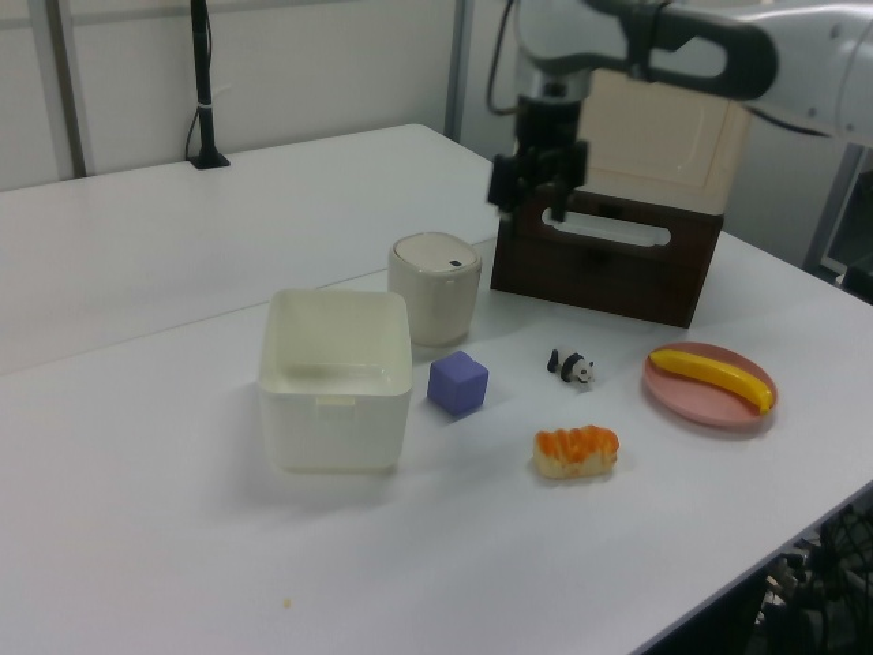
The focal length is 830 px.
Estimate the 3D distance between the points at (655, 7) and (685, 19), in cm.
3.5
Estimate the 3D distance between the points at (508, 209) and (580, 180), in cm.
12.2
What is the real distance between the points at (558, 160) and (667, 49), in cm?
29.3
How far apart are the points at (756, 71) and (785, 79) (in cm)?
2.4
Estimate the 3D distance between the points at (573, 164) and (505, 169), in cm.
13.0
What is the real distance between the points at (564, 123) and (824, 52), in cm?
32.9
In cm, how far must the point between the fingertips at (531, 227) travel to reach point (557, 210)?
4.5
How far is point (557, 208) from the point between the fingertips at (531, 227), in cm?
4.6
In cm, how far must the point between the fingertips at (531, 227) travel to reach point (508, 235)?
5.0
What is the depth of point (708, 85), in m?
0.68
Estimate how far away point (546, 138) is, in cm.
93.2
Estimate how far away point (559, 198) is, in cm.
103.9
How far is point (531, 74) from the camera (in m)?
0.90
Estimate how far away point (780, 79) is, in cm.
65.5
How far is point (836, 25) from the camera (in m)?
0.63
